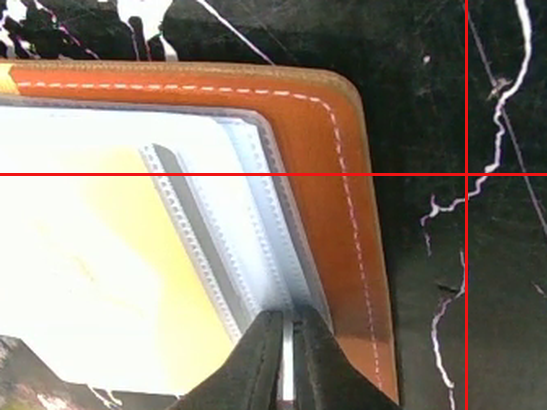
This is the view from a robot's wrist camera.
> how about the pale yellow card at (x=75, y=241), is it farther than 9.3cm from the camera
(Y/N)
Y
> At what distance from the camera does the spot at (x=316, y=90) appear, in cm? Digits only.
10.2
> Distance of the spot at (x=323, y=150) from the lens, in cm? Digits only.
10.9
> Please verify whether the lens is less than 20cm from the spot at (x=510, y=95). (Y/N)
Y
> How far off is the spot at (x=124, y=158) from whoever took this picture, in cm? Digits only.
11.9
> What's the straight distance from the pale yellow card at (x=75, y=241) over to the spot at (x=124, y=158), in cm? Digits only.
2.9
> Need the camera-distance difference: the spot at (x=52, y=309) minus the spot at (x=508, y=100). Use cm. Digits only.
6.5
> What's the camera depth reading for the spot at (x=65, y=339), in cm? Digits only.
17.1
